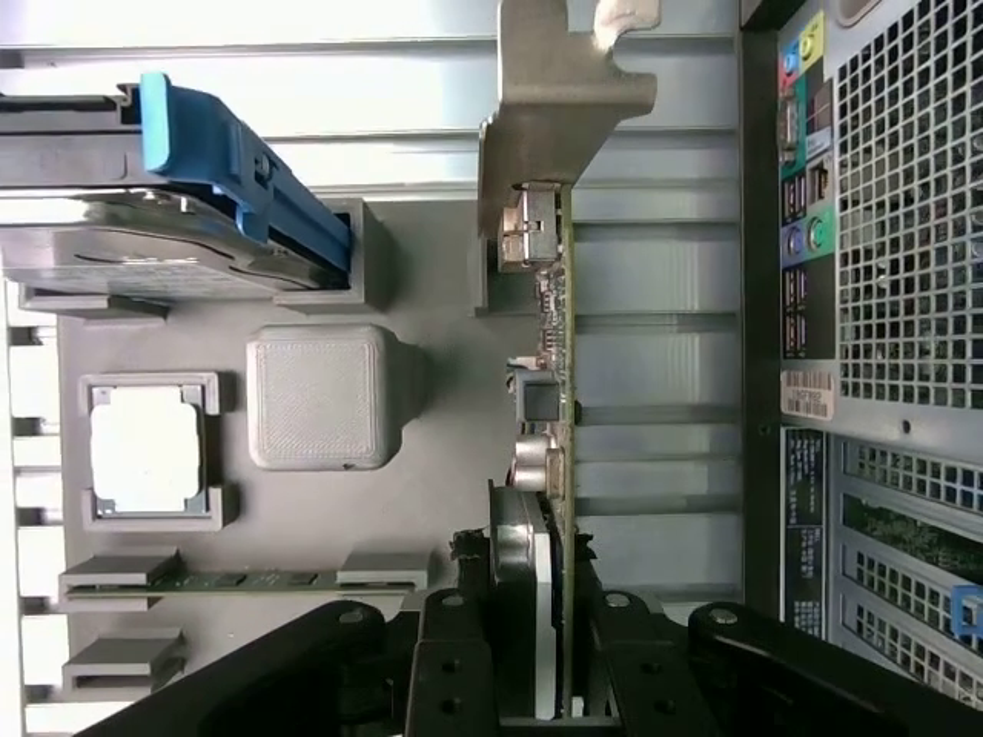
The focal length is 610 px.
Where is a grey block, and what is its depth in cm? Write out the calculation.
Pixel: (314, 395)
Opposite edges: (246, 399), (395, 396)
Size in the image = sqrt((395 - 246)^2 + (399 - 396)^2) = 149 px
Real size ≈ 2.9 cm
Depth = focal length * real size / size in the image = 610 * 2.9 / 149 = 11.9 cm
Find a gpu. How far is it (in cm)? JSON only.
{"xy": [556, 384], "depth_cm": 13.3}
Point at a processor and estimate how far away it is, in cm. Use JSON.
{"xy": [148, 446], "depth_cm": 24.3}
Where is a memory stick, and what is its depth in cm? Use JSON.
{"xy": [232, 581], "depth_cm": 24.3}
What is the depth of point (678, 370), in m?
0.26
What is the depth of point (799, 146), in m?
0.23
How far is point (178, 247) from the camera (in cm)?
13.9
